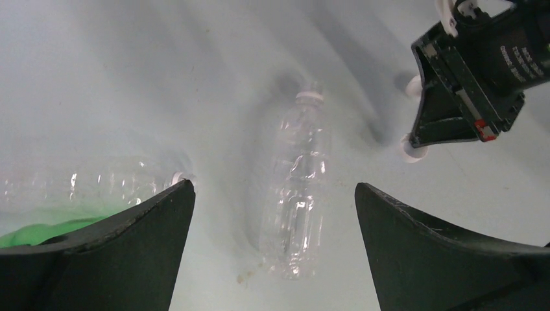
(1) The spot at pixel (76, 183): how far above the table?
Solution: 0.6in
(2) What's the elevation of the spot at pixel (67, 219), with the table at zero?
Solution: 1.2in
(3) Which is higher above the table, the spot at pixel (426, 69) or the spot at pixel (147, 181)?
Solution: the spot at pixel (426, 69)
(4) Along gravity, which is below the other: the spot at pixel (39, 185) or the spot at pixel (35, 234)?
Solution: the spot at pixel (39, 185)
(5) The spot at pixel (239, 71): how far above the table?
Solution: 0.0in
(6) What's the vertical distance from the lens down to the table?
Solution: 13.1in
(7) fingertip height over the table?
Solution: 7.2in
